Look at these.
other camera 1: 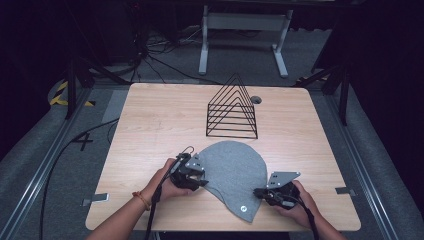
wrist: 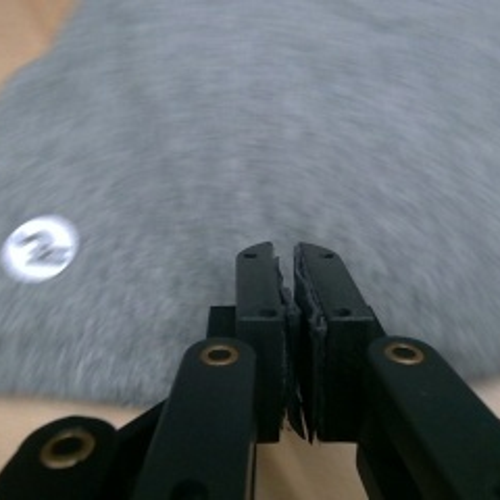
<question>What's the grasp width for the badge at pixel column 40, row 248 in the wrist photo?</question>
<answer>0.020 m</answer>
